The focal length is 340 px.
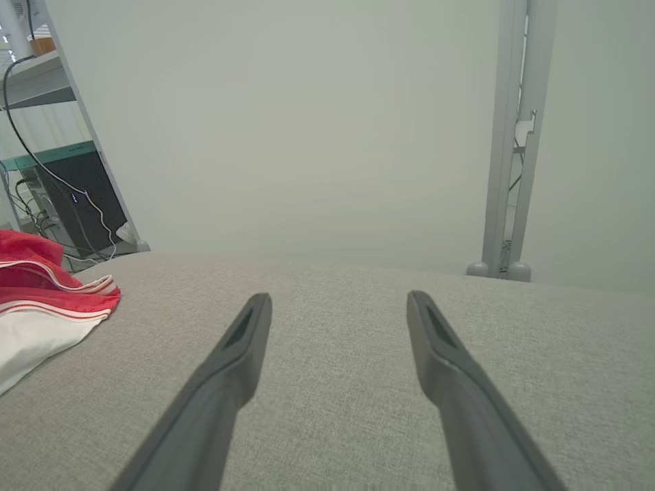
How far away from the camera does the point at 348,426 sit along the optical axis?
204 millimetres

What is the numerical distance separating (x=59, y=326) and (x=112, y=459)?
18.3 centimetres

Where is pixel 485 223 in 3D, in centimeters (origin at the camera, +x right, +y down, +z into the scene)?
(27.7, -3.9, 58.4)

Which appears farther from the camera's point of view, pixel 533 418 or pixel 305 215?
pixel 305 215

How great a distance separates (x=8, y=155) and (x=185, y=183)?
1.09 metres

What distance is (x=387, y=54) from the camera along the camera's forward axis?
1.735 ft

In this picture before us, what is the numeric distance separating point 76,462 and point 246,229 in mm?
622

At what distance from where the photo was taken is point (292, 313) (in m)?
0.32

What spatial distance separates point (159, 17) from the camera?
2.108 feet

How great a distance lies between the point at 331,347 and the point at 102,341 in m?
0.23

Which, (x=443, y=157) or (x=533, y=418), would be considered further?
(x=443, y=157)

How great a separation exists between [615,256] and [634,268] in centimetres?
3.5

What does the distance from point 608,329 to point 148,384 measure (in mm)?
373

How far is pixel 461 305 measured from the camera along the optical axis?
0.31 m

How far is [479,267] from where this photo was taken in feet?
2.03

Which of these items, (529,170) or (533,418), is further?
(529,170)

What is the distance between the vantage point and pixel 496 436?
61mm

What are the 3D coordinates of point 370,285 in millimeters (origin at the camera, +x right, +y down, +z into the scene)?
(47, 44, 370)

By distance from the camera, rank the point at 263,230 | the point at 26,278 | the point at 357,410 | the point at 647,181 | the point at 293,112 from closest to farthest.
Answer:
the point at 357,410
the point at 26,278
the point at 647,181
the point at 293,112
the point at 263,230

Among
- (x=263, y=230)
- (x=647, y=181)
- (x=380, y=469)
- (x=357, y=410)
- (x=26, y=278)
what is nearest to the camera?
(x=380, y=469)

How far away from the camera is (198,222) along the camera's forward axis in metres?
0.85

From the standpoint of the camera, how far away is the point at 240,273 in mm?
434

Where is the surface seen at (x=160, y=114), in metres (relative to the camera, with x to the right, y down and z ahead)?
(-0.372, -0.293, 0.746)
